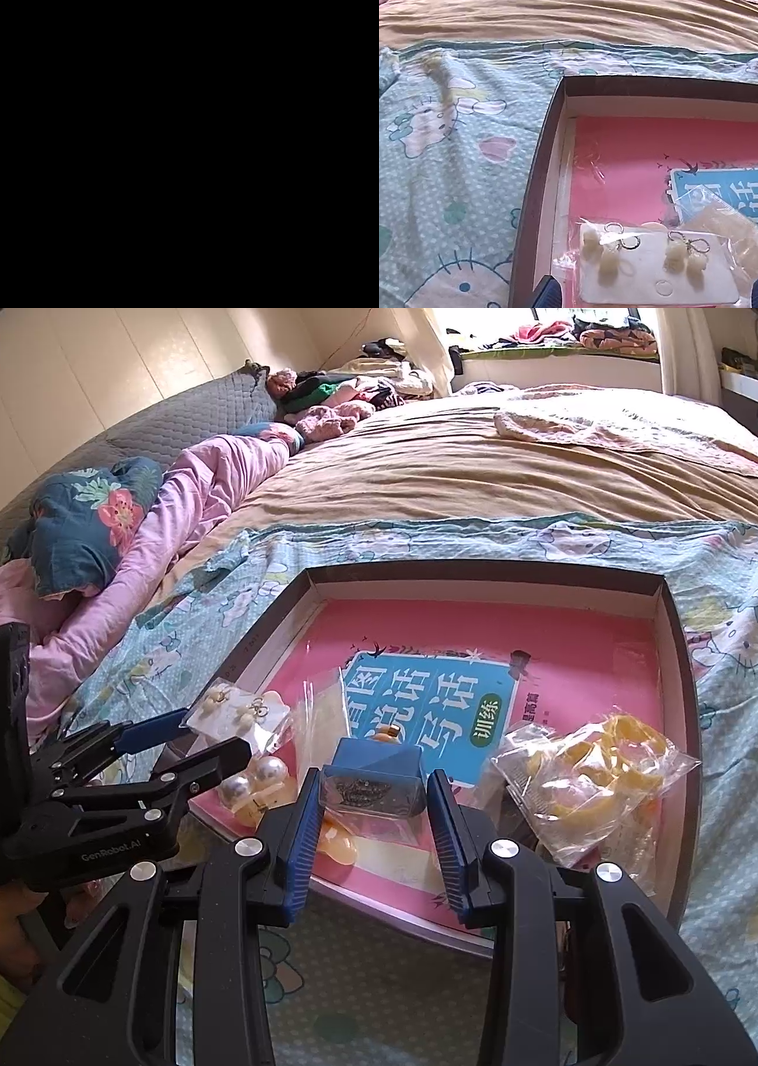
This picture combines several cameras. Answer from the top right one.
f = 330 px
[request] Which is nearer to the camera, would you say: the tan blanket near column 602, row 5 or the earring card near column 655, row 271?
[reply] the earring card
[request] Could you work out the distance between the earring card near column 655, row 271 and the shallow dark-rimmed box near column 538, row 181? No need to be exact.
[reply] 0.09 metres
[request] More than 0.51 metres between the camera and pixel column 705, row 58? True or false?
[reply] false
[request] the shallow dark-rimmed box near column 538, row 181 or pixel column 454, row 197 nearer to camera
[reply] the shallow dark-rimmed box near column 538, row 181
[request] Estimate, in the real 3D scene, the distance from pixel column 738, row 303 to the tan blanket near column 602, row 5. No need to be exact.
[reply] 0.51 metres
